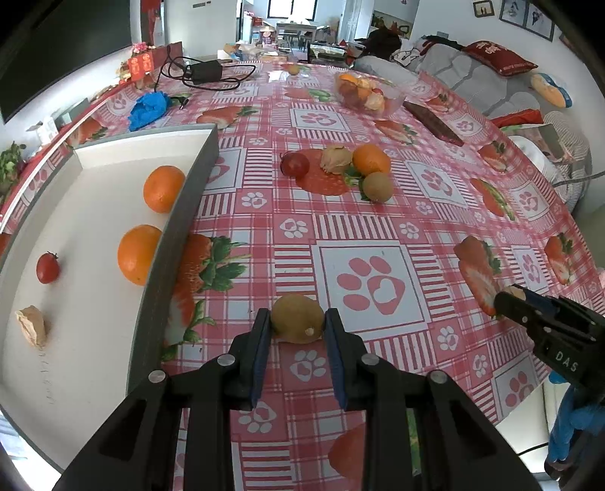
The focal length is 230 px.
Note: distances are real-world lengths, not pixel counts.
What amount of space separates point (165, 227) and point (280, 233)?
0.079 meters

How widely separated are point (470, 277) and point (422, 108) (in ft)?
1.440

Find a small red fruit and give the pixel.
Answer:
(47, 267)

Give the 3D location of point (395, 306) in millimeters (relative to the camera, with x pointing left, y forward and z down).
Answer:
(-64, 139, 32)

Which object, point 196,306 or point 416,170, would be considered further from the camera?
point 416,170

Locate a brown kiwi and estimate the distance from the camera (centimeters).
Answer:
(293, 325), 10.7 centimeters

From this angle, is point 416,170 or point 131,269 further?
point 416,170

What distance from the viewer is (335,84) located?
29.8cm

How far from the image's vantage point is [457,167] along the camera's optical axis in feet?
0.874

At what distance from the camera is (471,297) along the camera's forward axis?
14.7 centimetres

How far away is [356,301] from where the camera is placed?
140mm

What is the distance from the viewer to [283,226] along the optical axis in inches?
6.51

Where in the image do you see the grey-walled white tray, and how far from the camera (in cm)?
[181,211], 13.3 cm

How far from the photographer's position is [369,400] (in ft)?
0.199

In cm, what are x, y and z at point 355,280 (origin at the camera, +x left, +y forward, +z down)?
(-3.9, 14.8, 1.5)

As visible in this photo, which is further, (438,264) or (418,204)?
(418,204)

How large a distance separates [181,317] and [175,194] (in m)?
0.085

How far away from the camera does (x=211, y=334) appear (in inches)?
4.72

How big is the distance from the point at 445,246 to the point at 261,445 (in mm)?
201

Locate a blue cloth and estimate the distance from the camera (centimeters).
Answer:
(148, 107), 26.2 centimeters

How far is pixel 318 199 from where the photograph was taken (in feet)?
0.606
